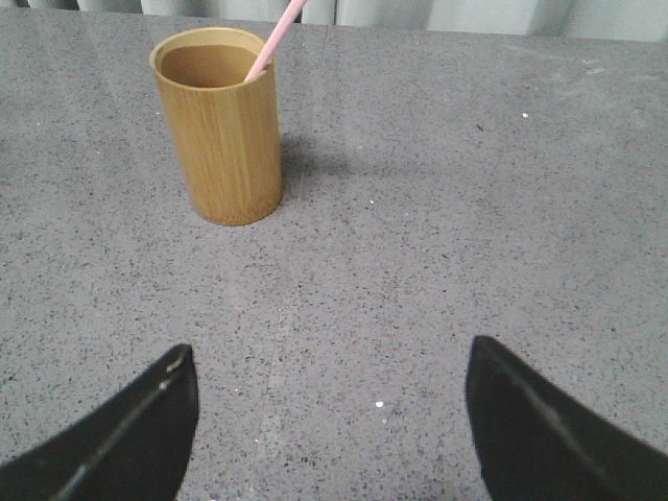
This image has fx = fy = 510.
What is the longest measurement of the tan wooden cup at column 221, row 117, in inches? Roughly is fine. ~6 in
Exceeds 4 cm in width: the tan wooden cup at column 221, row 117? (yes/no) yes
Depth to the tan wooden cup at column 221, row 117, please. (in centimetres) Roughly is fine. ~34 cm
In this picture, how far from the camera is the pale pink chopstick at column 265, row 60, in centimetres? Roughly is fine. ~33 cm
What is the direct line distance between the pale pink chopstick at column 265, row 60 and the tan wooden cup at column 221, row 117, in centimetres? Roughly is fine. ~5 cm
